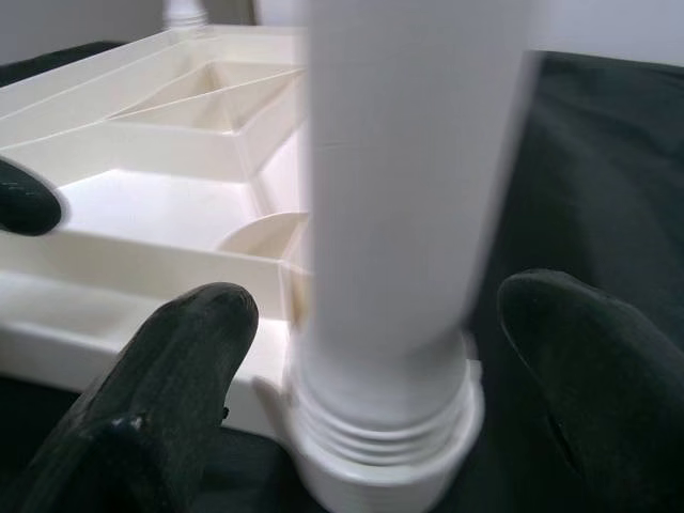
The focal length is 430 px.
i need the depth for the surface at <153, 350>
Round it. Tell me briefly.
The distance from the camera to the surface at <153, 350> is 7 cm.
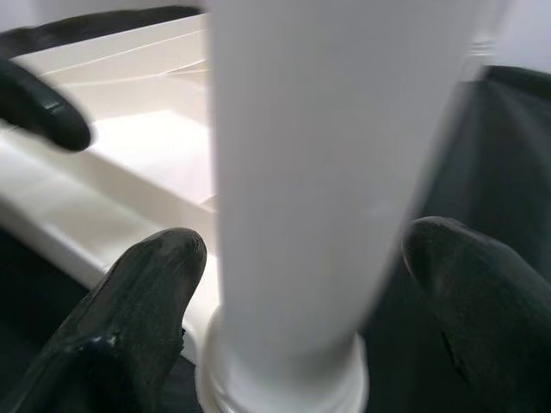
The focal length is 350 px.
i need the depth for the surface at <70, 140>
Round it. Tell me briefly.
The distance from the camera to the surface at <70, 140> is 15 cm.
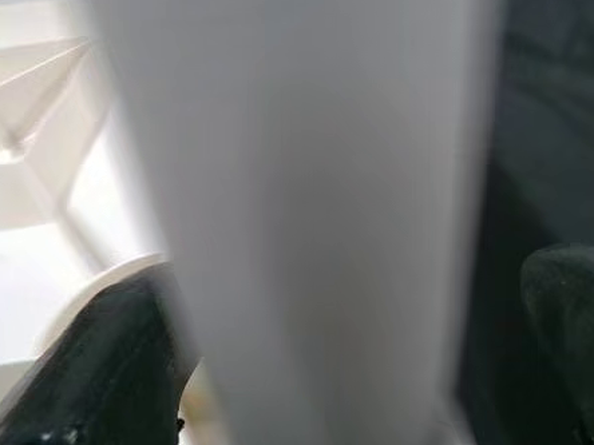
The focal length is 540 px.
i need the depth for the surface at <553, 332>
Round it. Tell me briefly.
The distance from the camera to the surface at <553, 332> is 9 cm.
